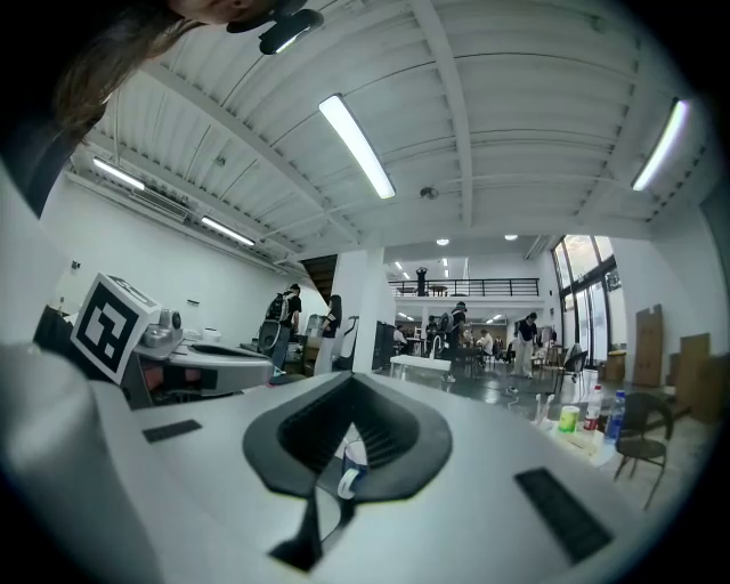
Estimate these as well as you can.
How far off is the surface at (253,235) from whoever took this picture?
3.27 metres
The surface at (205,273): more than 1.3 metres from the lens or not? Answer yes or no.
yes
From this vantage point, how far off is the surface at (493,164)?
1.28 metres
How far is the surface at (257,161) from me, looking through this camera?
1.62 metres
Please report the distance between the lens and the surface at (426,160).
1.47 metres
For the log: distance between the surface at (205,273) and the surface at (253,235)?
1.53 metres
